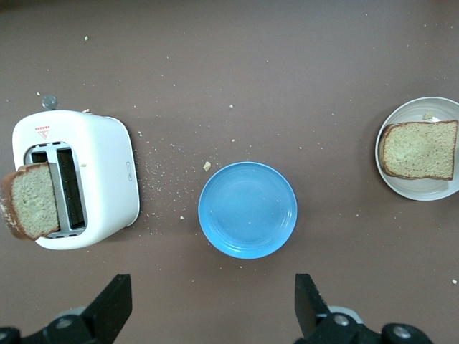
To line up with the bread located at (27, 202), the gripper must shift left.
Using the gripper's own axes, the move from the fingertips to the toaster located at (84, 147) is 0.214 meters to the left, 0.082 meters up and 0.265 meters forward.
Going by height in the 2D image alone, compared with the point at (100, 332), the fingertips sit higher.
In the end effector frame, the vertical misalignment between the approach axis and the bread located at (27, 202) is 0.005 meters up.
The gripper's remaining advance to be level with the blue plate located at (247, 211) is 0.406 meters.
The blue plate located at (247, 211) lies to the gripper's right.
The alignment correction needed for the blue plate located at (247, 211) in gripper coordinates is 0.042 meters to the right and 0.049 meters down.
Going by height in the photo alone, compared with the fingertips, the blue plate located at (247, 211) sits higher.
